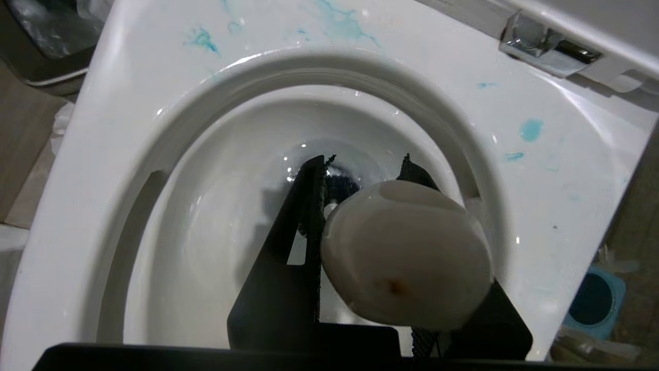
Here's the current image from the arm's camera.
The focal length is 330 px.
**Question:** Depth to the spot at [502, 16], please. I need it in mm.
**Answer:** 222 mm

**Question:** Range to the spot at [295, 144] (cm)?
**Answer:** 36.0 cm

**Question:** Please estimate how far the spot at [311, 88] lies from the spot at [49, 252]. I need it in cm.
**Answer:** 22.3 cm

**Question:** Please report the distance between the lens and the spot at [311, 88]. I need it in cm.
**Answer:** 29.2 cm

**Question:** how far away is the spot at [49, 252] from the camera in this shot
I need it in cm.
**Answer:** 21.1 cm

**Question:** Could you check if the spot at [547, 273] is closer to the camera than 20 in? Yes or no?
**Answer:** Yes

